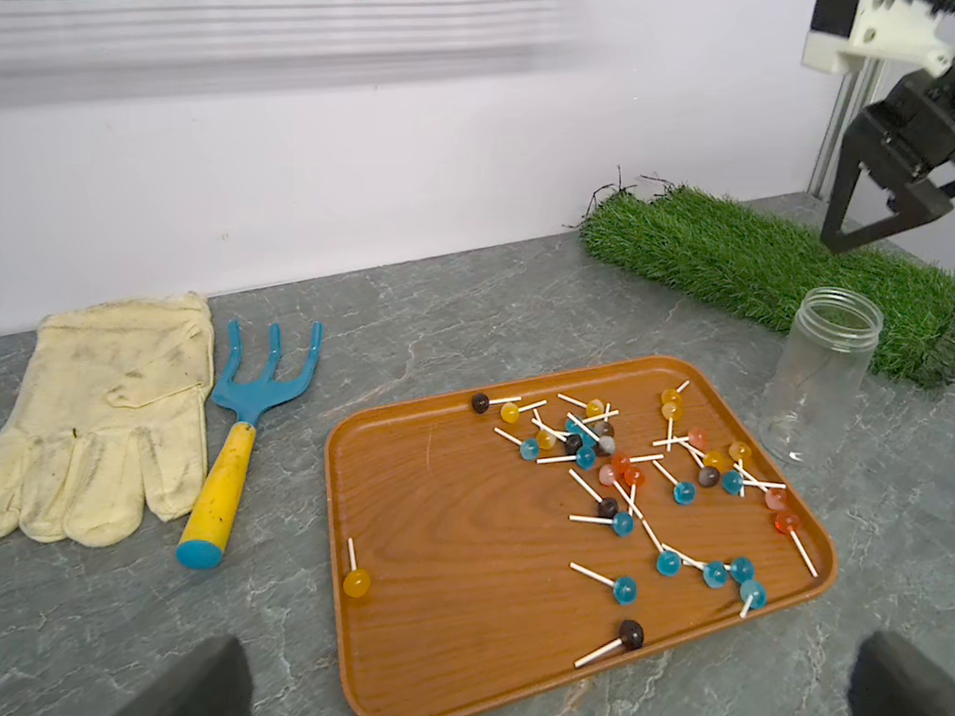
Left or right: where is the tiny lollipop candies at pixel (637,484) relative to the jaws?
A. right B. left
A
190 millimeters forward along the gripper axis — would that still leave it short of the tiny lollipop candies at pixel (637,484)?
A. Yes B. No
A
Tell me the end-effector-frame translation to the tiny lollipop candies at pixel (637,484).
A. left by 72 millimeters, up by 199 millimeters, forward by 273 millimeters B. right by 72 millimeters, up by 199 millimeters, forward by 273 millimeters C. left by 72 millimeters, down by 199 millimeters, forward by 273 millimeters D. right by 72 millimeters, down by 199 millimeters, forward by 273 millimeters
D
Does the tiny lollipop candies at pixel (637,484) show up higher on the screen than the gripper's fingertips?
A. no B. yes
B
